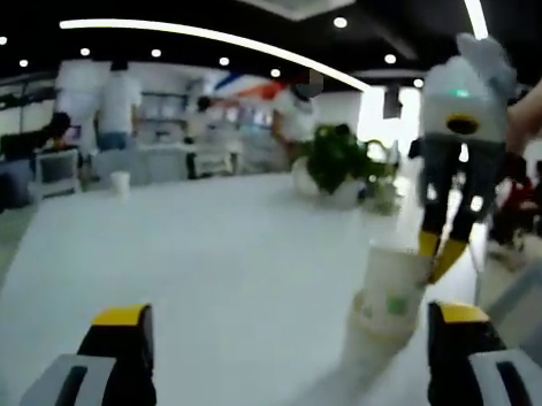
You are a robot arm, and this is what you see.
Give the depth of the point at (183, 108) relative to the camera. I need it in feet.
roughly 15.4 ft

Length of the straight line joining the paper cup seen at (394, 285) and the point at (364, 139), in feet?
roughly 2.6 ft

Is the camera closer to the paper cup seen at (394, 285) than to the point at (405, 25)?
yep

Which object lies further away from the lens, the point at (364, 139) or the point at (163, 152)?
the point at (163, 152)

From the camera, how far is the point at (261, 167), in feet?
roughly 10.3 ft

